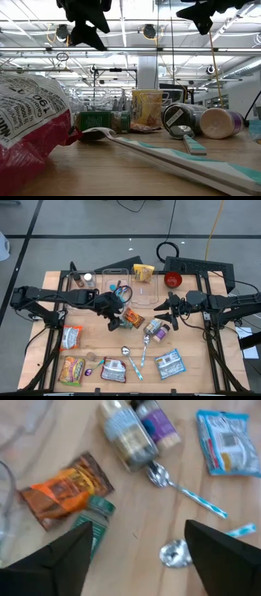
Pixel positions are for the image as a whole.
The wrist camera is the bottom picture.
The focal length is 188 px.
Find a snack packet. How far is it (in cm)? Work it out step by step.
Location: (66, 490)
Edge pixels: (32, 512), (101, 470)
Span in the image = √((101 - 32)² + (512 - 470)²) = 81 px
Actual span ≈ 12.0 cm
Distance from the camera = focal length · actual span / span in the image = 188 · 12.0 / 81 = 27.9 cm
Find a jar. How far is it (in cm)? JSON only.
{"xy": [100, 524], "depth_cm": 24.5}
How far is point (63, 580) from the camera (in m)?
0.068
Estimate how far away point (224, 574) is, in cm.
7.2
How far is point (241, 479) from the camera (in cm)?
38.2
